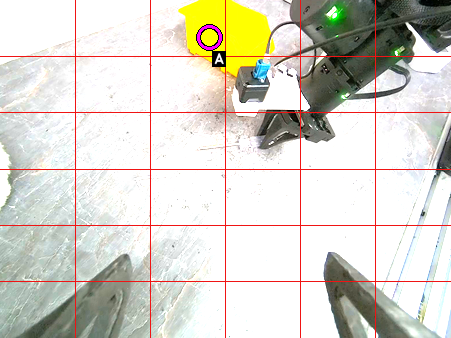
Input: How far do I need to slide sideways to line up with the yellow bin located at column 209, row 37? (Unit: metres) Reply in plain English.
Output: Probably 0.038 meters to the left.
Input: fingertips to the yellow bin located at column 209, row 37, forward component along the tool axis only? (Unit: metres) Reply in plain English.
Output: About 0.396 meters.
